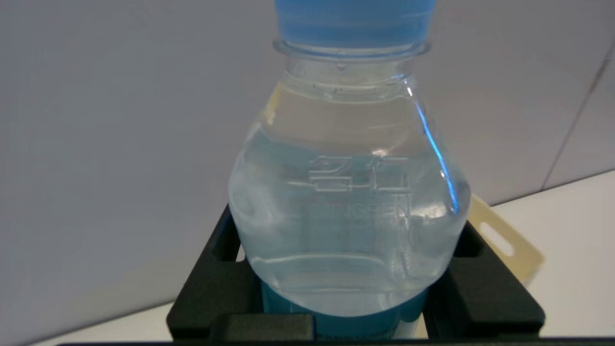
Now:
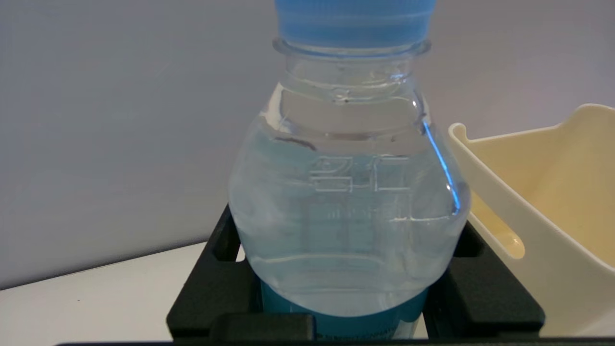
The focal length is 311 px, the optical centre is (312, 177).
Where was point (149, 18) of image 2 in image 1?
[199, 169]
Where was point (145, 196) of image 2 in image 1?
[192, 259]
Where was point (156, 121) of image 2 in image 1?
[201, 216]
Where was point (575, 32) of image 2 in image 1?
[467, 134]
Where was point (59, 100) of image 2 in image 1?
[151, 212]
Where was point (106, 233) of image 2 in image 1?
[167, 283]
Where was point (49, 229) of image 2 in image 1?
[135, 283]
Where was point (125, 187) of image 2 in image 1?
[181, 254]
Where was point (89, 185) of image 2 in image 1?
[160, 255]
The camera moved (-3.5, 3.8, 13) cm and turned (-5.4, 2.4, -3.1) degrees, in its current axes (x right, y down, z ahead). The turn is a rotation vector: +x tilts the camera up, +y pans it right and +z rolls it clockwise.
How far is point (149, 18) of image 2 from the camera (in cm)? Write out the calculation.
In image 1: (199, 169)
Lens distortion: small
Corrected for the turn = (199, 169) rotated by (5.4, -2.4, 3.1) degrees = (184, 133)
Parallax in y = 133 - 18 = 115 px
Pixels from centre = 133 - 177 = -44 px
Depth = (focal length * move down - pixels from centre * move ahead) / parallax = (311 * 3.8 - (-44) * 13) / 115 = (1181.8 - (-572)) / 115 = 1753.8 / 115 = 15.3 cm
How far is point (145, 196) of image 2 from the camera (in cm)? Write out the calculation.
In image 1: (192, 259)
Lens distortion: small
Corrected for the turn = (192, 259) rotated by (5.4, -2.4, 3.1) degrees = (176, 223)
Parallax in x = 176 - 145 = 31 px
Pixels from centre = 176 - 312 = -136 px
Depth = (focal length * move right - pixels from centre * move ahead) / parallax = (311 * (-3.5) - (-136) * 13) / 31 = (-1088.5 - (-1768)) / 31 = 679.5 / 31 = 21.9 cm
